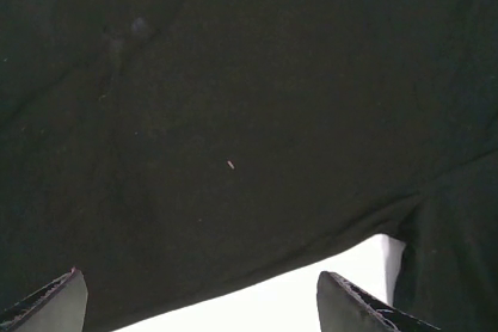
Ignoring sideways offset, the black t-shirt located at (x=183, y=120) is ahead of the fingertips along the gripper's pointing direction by 20.6 centimeters.
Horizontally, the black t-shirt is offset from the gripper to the left.
